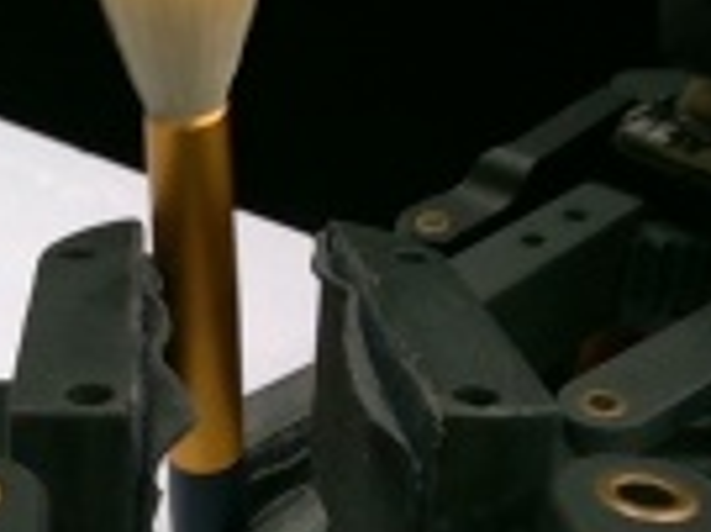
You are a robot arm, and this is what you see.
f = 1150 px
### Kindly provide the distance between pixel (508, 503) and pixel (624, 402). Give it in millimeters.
Roughly 55 millimeters.

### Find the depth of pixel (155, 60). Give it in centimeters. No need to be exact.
Around 10 centimeters.

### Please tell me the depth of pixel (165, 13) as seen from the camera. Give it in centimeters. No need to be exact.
Pixel (165, 13) sits about 9 centimeters away.

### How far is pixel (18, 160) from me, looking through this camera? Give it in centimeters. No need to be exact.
Approximately 53 centimeters.

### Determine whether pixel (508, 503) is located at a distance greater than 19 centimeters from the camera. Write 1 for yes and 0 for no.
0

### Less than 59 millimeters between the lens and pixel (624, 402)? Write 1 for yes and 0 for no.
0

